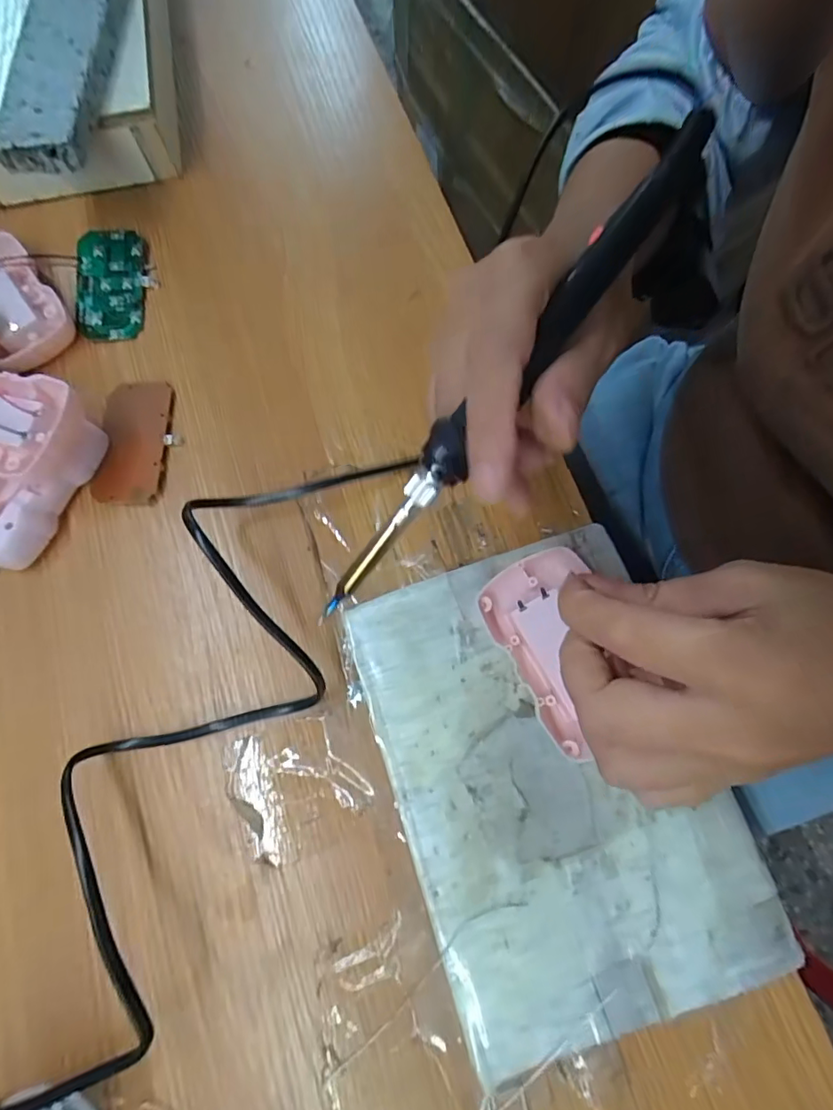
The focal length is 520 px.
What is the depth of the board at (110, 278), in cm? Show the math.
Endpoints: (114, 229), (114, 342)
Physical size ~ 6.8 cm
Size in pixels = 342 - 229 = 113 px
Depth = focal length * physical size / size in pixels = 520 * 6.8 / 113 = 31.3 cm
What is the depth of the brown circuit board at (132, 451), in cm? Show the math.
Endpoints: (146, 382), (125, 505)
Physical size ~ 7.0 cm
Size in pixels = sqrt((146 - 125)**2 + (505 - 382)**2) = 125 px
Depth = focal length * physical size / size in pixels = 520 * 7.0 / 125 = 29.1 cm
